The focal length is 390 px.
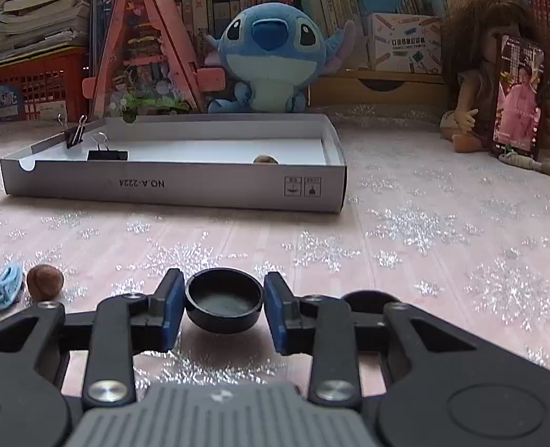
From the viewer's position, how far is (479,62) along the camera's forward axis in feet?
1.569

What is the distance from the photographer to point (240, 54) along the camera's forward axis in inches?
18.97

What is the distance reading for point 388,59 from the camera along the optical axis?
575 millimetres

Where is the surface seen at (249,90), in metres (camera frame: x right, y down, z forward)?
(-0.033, -0.176, 0.500)

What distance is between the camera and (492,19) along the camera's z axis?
0.428 m

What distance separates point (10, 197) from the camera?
298 mm

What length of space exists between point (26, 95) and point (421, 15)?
2.364ft

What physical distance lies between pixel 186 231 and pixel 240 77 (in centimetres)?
32.7

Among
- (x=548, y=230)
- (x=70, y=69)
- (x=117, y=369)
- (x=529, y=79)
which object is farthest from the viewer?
(x=70, y=69)

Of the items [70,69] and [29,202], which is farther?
[70,69]

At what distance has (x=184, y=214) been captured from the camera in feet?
0.915

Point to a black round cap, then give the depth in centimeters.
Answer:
(224, 305), 15.3 centimeters

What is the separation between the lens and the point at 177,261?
0.725 ft

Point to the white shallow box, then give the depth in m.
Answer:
(176, 184), 0.284 m

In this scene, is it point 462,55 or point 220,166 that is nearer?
point 220,166

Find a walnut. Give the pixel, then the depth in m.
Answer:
(45, 281), 0.171 m

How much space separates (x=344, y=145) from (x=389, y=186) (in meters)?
0.138

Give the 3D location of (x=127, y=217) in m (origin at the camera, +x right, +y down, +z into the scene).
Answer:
(-0.108, -0.004, 0.271)

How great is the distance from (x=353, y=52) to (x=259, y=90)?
0.642ft

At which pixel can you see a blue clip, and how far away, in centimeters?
(6, 286), 16.4 centimeters

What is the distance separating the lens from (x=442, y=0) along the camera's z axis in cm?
53.8
